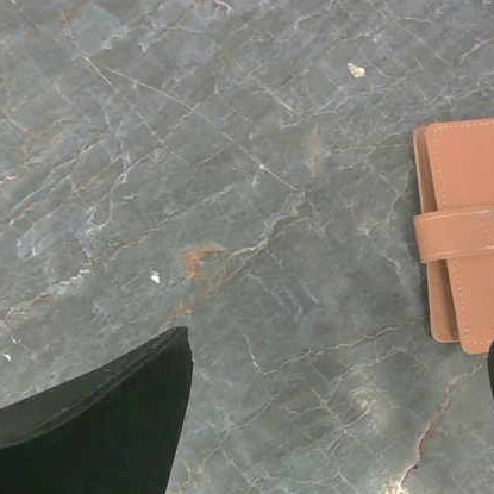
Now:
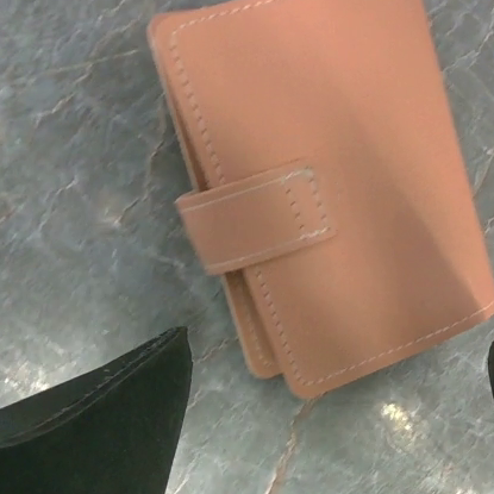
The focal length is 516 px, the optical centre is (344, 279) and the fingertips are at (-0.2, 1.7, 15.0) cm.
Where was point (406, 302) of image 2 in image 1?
out of view
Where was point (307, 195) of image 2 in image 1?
[492, 225]
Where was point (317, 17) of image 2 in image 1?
out of view
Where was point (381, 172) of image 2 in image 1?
out of view
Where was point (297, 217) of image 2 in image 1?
[484, 235]
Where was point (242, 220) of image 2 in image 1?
[451, 231]
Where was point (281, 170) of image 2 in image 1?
[479, 207]
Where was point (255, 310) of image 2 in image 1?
[448, 288]
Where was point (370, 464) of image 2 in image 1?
out of view
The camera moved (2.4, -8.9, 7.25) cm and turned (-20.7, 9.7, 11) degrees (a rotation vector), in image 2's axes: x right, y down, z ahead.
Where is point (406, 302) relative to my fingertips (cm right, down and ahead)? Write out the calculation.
Same point in image 1: out of view, so can't triangulate
Estimated depth ≈ 14.9 cm
Right of the camera = (x − centre x) × depth ÷ focal length = (406 − 344) × 14.9 ÷ 516 = 1.8 cm
Down from the camera = (y − centre y) × depth ÷ focal length = (302 − 279) × 14.9 ÷ 516 = 0.7 cm
From the fingertips = (right, down, depth) − fingertips = (1.8, 0.7, 14.9) − (-0.2, 1.7, 15.0) = (2.0, -1.0, -0.1) cm
Would the fingertips close on that exact spot? maybe
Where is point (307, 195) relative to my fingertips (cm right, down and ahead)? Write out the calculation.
Same point in image 1: (492, 225)
Lens distortion: small
With the camera's turn undone = (492, 225) rotated by (20.7, -9.7, -11) degrees = (380, 3)
Shift in y = 3 − 195 = -192 px
Pixels from centre = 3 − 279 = -276 px
Depth = (focal length × move down − pixels from centre × move ahead) ÷ shift = (516 × (-8.9) − (-276) × 7.25) ÷ (-192) = (-4592.4 − (-2001)) ÷ (-192) = -2591.4 ÷ (-192) = 13.5 cm
Right of the camera = (x − centre x) × depth ÷ focal length = (307 − 344) × 13.5 ÷ 516 = -1.0 cm
Down from the camera = (y − centre y) × depth ÷ focal length = (195 − 279) × 13.5 ÷ 516 = -2.2 cm
From the fingertips = (right, down, depth) − fingertips = (-1.0, -2.2, 13.5) − (-0.2, 1.7, 15.0) = (-0.8, -3.9, -1.5) cm
Would the fingertips close on that exact spot? no
